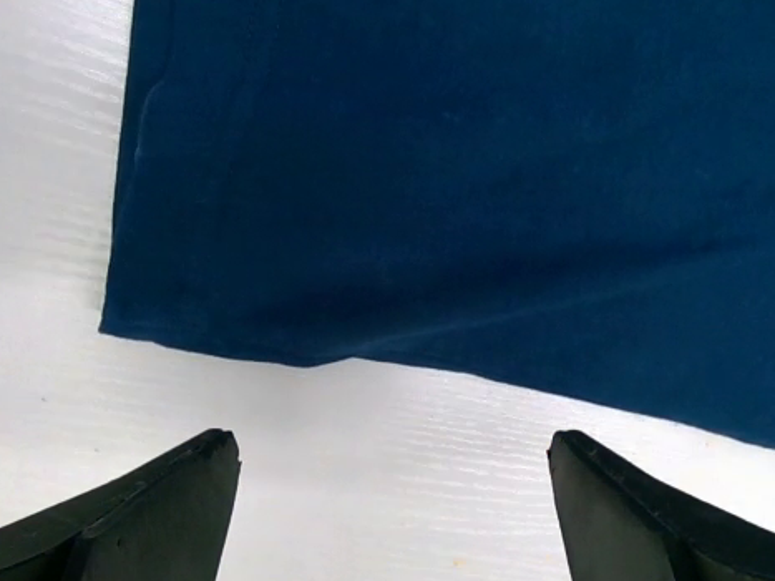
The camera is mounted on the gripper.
Q: How far left or right should I steer the arm to line up with the navy cloth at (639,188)?
(A) 7 centimeters left
(B) 7 centimeters right
A: (B) 7 centimeters right
Q: How much more must the gripper move forward for its fingers to be level with the navy cloth?
(A) 8 centimeters
(B) 23 centimeters
(C) 39 centimeters
(D) 14 centimeters
A: (A) 8 centimeters
